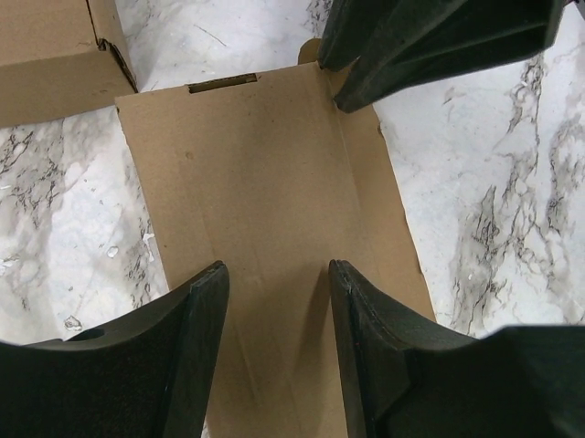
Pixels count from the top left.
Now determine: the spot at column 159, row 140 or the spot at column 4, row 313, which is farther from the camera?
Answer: I'd go with the spot at column 4, row 313.
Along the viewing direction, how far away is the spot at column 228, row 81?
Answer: I'd say 154mm.
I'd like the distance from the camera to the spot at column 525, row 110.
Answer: About 246mm.
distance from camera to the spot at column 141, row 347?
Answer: Somewhere near 66mm.
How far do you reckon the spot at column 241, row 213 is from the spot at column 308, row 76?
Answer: Best guess: 69mm.
